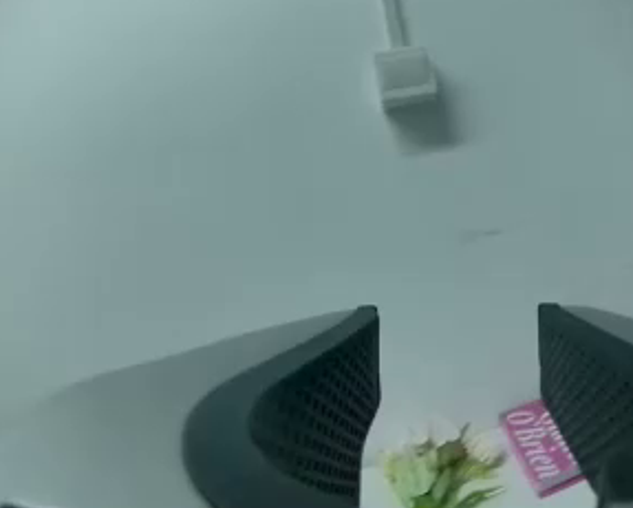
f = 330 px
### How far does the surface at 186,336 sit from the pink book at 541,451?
The 3D distance between the pink book at 541,451 and the surface at 186,336 comes to 53.0 centimetres.

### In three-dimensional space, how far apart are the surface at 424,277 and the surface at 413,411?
The straight-line distance between the surface at 424,277 and the surface at 413,411 is 21.4 centimetres.

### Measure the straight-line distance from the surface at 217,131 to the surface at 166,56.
From the surface at 217,131 to the surface at 166,56 it is 18.5 centimetres.

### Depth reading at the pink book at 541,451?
The pink book at 541,451 appears at a camera distance of 35.8 centimetres.

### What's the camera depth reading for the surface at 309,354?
In camera coordinates, the surface at 309,354 has a depth of 8.0 centimetres.

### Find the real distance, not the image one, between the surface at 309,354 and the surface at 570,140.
The surface at 309,354 and the surface at 570,140 sit about 55.3 centimetres from each other.

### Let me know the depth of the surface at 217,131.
The surface at 217,131 is at a depth of 53.3 centimetres.

